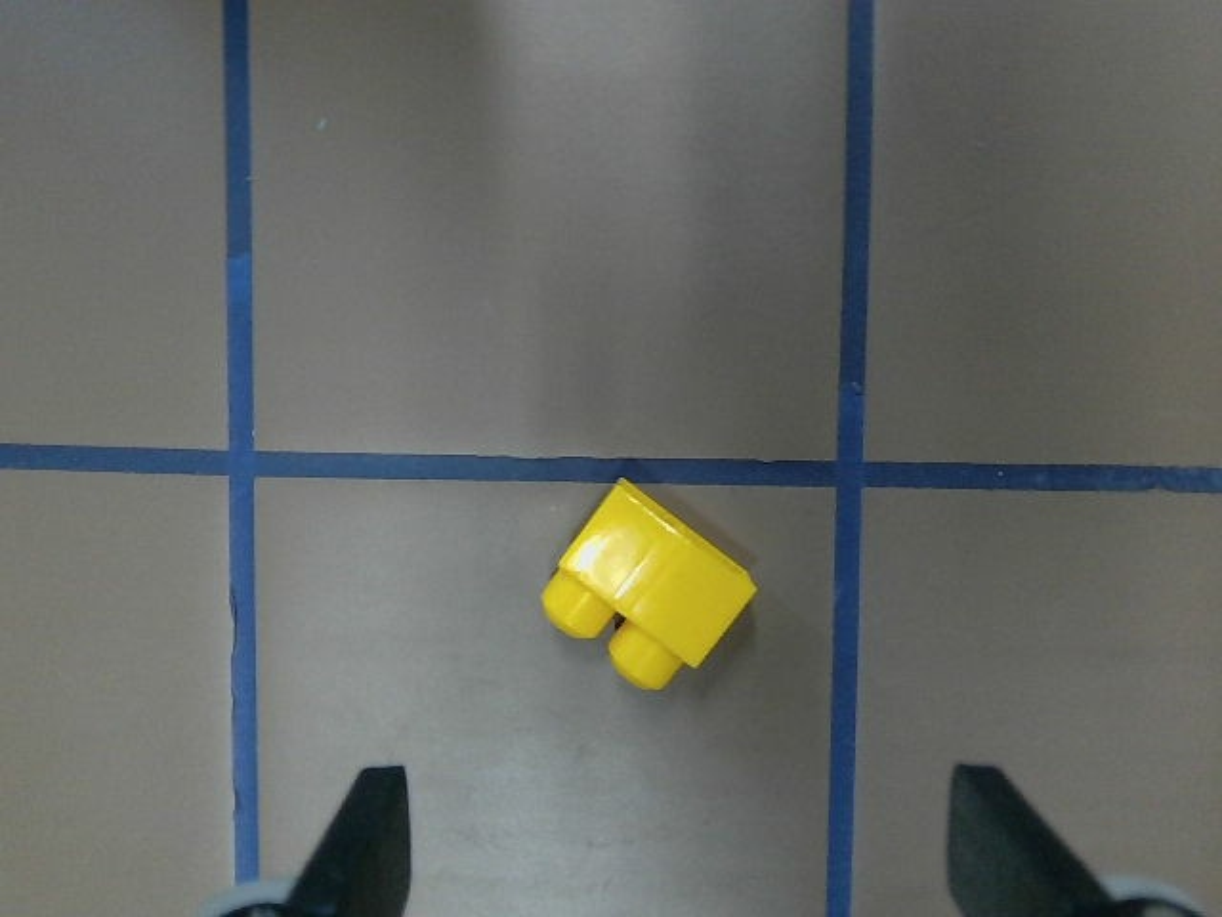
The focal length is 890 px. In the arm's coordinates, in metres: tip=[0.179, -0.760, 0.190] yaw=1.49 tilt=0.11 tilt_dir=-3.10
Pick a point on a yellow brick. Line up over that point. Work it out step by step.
Yellow brick: at (650, 589)
Where the gripper would land: (661, 618)
Error right in the picture ~ -0.004 m
Error up in the picture ~ 0.011 m
Picture right, in the arm's axes = (cos(yaw), sin(yaw)) = (cos(1.49), sin(1.49)) = (0.081, 0.997)
Picture up, in the arm's axes = (-sin(yaw), cos(yaw)) = (-0.997, 0.081)
Move = error right * picture right + error up * picture up = -0.004 * (0.081, 0.997) + 0.011 * (-0.997, 0.081) = (-0.011, -0.003) m
Goal = tip + move = (0.179, -0.760) + (-0.011, -0.003) = (0.168, -0.763) m
Distance to move = sqrt((-0.011)**2 + (-0.003)**2) = 0.011 m
Lined up before moving (within 0.02 m)? 0.011 < 0.02, so yes
